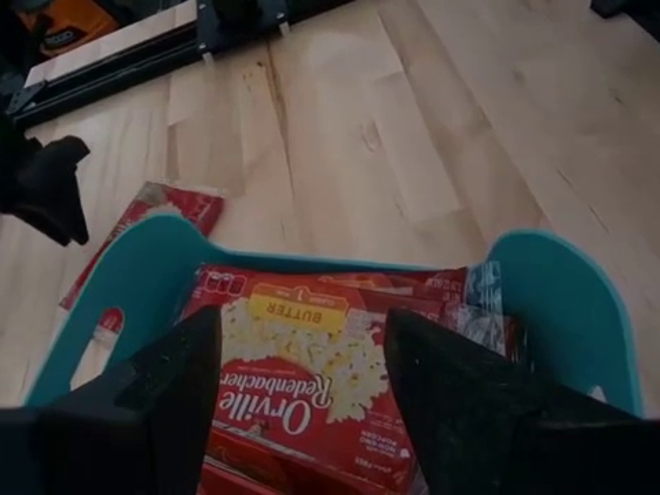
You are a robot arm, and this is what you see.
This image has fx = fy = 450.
Question: I need to line up with the basket at column 561, row 297. How far sideways?
Answer: 124 mm to the right.

Question: What's the remaining forward stroke to the basket at column 561, row 297?
Answer: 88 mm.

